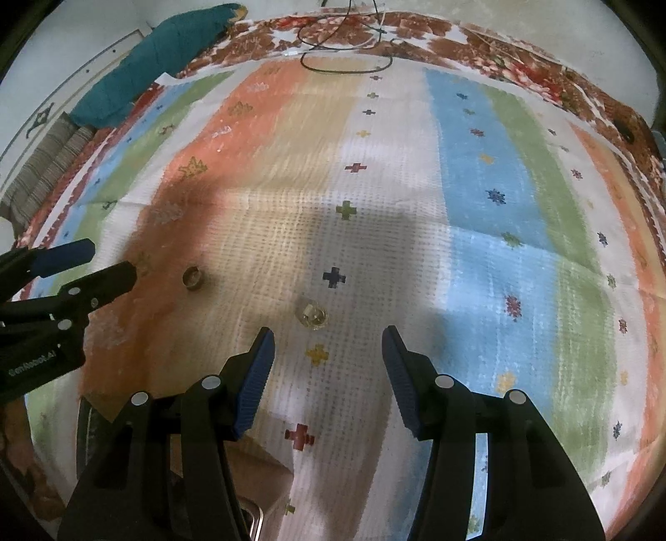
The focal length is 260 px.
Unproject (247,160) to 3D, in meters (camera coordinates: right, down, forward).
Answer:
(-0.092, -0.121, 0.246)

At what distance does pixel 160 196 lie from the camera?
236mm

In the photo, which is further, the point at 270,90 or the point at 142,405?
the point at 270,90

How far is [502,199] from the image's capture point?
202mm

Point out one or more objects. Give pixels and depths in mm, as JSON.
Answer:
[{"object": "small pale trinket", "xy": [312, 316], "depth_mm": 172}]

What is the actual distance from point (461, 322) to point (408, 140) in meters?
0.195

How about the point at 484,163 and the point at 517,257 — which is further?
the point at 484,163

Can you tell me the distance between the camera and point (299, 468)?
5.06 inches

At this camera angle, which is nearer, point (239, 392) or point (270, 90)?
point (239, 392)

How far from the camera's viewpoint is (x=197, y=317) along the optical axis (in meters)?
0.177

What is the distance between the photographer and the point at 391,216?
0.645 feet

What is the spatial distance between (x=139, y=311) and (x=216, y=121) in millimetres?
274

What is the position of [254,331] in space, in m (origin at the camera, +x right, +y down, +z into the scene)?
(-0.054, 0.042, 0.170)

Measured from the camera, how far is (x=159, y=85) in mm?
409

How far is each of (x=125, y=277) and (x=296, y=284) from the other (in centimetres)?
11.7

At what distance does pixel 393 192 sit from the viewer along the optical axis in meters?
0.208

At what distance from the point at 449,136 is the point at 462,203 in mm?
109

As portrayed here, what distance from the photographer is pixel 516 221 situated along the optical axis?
0.624 feet
